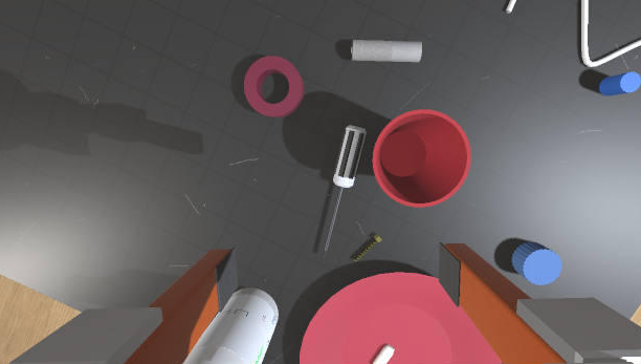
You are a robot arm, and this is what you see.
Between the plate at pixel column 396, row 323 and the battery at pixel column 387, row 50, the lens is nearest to the battery.
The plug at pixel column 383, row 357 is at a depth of 36.4 cm.
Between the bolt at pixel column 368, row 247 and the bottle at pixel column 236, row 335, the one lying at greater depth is the bolt.
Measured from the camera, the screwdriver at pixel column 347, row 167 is 32.8 cm away.
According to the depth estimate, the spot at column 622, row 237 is 33.4 cm from the camera.
